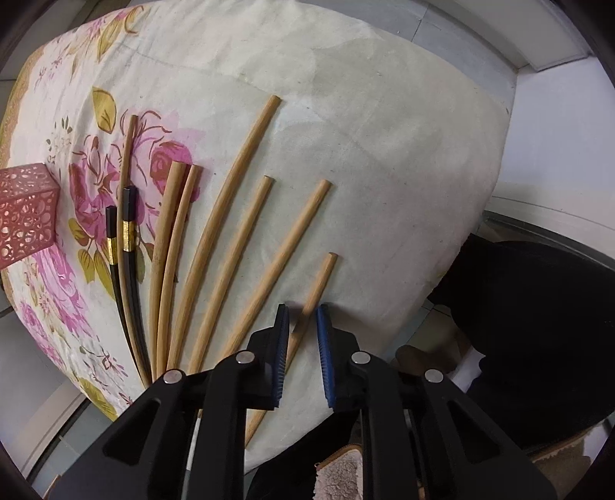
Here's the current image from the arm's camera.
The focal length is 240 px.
What's the spatial distance between the surface at column 152, row 241 and the surface at column 363, row 307?
A) 0.551 meters B) 1.138 meters C) 0.129 meters D) 0.267 meters
-> C) 0.129 meters
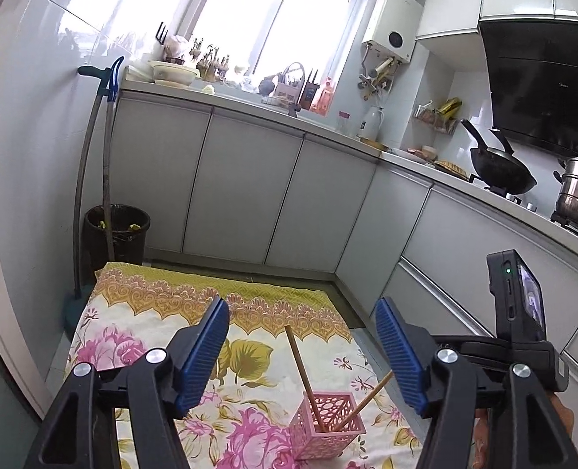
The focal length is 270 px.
What's the spatial distance between the surface at column 82, row 236 and the surface at column 507, row 213?
A) 4.855 meters B) 1.392 meters C) 2.111 meters D) 3.201 meters
-> B) 1.392 meters
